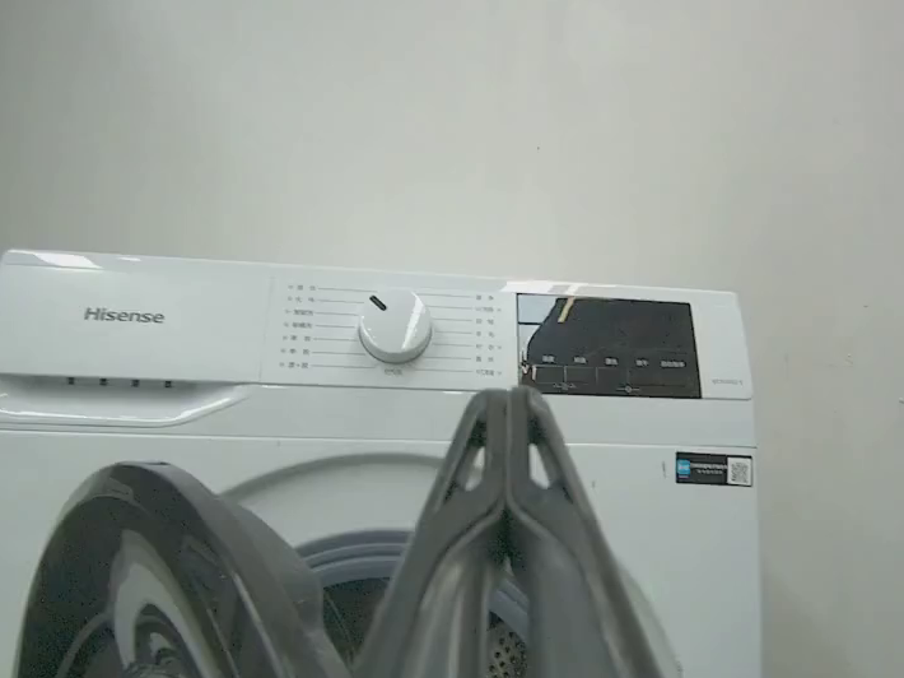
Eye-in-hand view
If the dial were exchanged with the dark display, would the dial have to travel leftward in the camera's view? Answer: no
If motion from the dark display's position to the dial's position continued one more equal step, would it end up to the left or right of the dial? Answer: left
